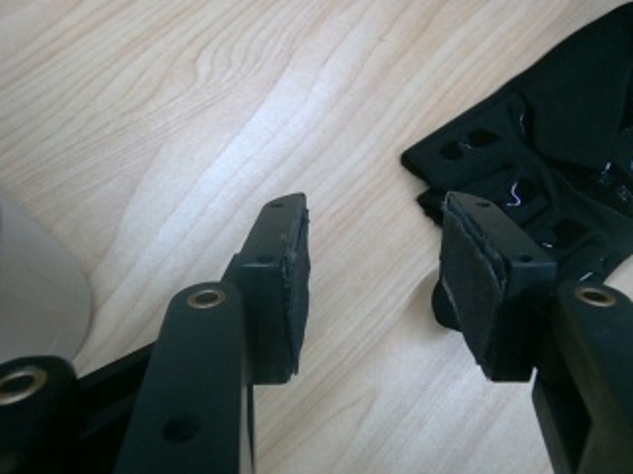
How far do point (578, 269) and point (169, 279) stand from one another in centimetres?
15.9

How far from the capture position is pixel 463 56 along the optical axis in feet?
0.720

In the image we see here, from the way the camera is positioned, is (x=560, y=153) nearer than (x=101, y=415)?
No

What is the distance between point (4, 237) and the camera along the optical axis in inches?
3.99

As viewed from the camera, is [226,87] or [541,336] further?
[226,87]

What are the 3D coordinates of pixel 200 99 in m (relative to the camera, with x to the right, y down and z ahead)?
(-0.052, -0.062, 0.197)

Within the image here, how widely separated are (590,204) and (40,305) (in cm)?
20.4

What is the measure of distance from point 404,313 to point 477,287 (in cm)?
8.5

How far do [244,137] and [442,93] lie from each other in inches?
3.93

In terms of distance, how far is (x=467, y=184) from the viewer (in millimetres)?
175

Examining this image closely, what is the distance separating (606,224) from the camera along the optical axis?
17.3 cm

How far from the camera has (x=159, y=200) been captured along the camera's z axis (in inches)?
7.02

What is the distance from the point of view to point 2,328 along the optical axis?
105mm

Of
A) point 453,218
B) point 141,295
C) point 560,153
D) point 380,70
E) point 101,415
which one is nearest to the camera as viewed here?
point 101,415

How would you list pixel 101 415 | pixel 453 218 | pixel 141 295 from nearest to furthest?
pixel 101 415 < pixel 453 218 < pixel 141 295

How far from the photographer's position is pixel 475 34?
0.226 metres

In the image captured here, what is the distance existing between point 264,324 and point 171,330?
19 mm

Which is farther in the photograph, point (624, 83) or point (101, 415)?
point (624, 83)

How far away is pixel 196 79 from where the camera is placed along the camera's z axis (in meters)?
0.200

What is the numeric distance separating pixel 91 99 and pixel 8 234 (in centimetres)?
11.0

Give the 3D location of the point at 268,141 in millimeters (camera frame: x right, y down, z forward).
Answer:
(-21, -42, 191)

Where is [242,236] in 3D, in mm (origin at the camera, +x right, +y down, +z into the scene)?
(-29, 0, 175)

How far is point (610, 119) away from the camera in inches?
7.50
